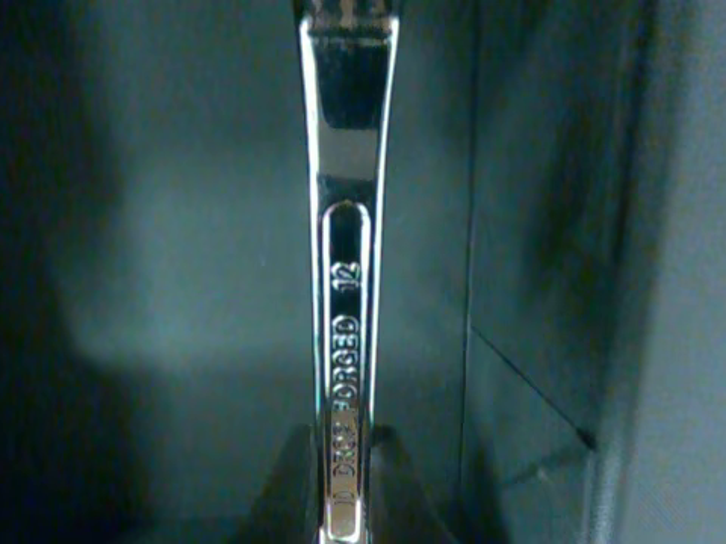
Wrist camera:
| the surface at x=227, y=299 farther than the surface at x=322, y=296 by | 4 inches. |
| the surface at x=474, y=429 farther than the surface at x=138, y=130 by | 1 inch. |
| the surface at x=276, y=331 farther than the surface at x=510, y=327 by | 1 inch. |
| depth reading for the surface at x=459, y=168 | 6 inches. |
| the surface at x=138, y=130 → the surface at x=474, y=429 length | 6 inches. |
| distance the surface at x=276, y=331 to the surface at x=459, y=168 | 3 inches. |
